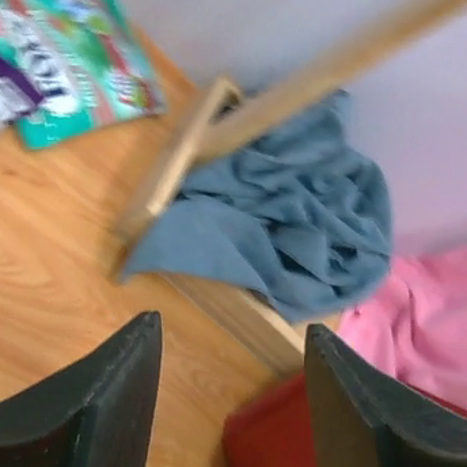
fingertip-to-teal packet at column 71, row 44 distance	15.6 in
